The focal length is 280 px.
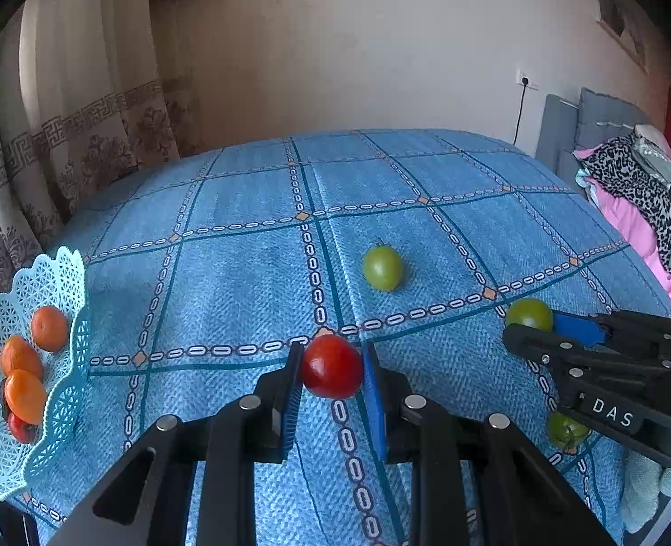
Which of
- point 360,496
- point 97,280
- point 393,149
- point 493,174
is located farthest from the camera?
point 393,149

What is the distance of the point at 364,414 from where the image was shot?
0.13m

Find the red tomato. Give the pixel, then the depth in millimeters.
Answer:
[330, 367], 103 millimeters

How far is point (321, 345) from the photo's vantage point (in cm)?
10.8

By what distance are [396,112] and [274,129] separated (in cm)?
50.1

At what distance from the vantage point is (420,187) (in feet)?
0.96

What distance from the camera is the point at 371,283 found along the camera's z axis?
0.18 m

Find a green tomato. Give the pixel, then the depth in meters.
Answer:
[382, 269], 0.178 meters

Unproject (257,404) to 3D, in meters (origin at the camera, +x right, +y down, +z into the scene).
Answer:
(-0.023, 0.039, 0.073)

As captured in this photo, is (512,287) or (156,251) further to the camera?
(156,251)

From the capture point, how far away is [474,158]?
35.5cm

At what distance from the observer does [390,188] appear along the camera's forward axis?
28.9 centimetres

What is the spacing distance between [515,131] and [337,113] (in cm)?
94.6

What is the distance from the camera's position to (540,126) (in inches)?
41.46

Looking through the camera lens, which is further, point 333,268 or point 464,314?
point 333,268

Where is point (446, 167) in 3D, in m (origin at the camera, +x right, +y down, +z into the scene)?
(0.149, -0.141, 0.332)

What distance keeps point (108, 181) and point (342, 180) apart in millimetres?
488

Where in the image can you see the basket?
[59,302]

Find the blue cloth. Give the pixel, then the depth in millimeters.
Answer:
(243, 279), 198 millimeters

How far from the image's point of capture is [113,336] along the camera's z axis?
15.5 centimetres

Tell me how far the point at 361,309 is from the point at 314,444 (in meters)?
0.09
